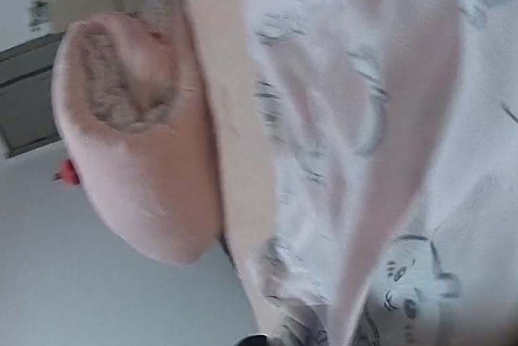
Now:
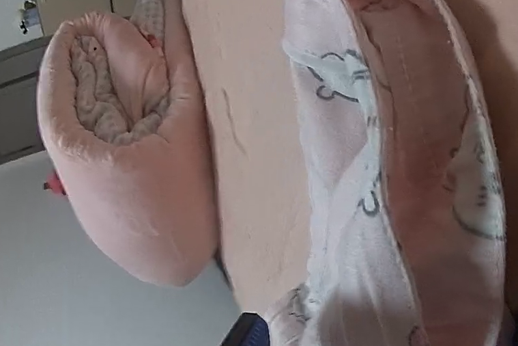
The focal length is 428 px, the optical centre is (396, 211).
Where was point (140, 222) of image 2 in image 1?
[150, 203]
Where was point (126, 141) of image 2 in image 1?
[137, 130]
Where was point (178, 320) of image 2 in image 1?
[185, 302]
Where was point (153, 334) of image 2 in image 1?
[161, 316]
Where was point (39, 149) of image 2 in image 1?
[51, 141]
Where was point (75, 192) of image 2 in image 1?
[90, 177]
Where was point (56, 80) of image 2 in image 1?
[71, 75]
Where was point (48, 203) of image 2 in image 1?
[58, 193]
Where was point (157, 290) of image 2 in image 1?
[165, 274]
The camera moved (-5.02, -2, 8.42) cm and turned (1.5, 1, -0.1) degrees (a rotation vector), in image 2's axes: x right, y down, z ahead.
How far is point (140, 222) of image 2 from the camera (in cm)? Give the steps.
Match in image 1: (150, 203)
Lens distortion: too large to triangulate
Estimated depth ≈ 77.2 cm
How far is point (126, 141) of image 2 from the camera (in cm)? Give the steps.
Match in image 1: (137, 130)
Lens distortion: too large to triangulate
Estimated depth ≈ 68.1 cm
